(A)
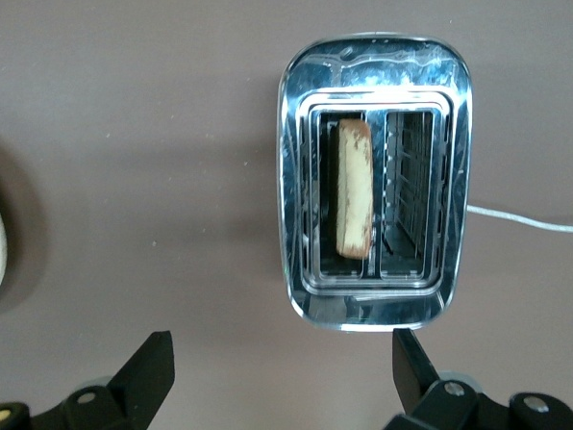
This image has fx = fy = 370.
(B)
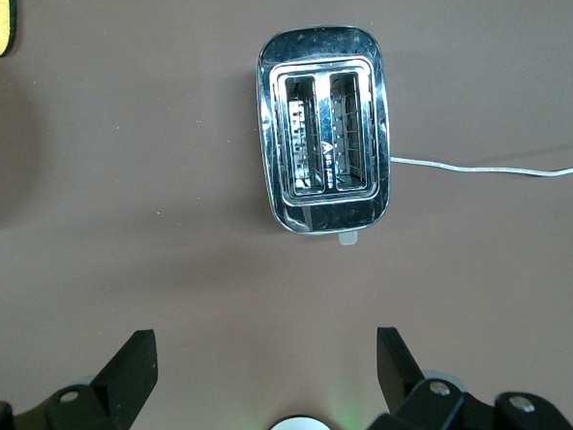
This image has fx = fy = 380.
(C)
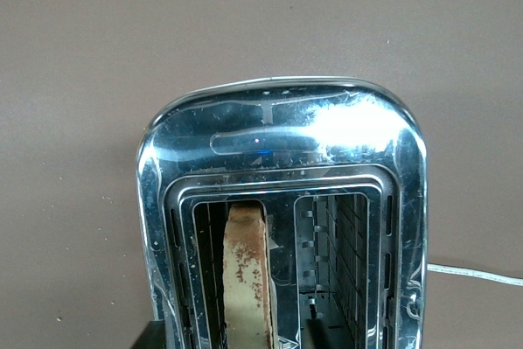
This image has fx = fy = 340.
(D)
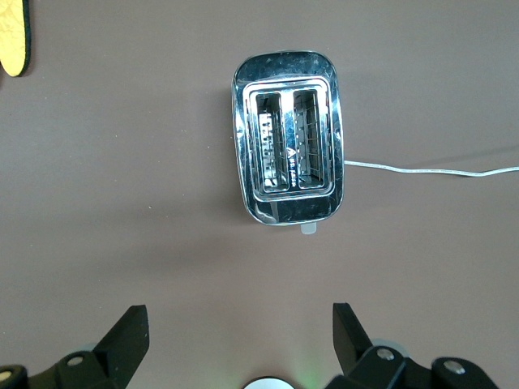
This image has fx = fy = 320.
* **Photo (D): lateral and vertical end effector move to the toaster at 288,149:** 5.2 cm right, 9.2 cm up
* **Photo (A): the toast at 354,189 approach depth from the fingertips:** 10.2 cm
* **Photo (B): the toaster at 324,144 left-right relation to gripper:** right
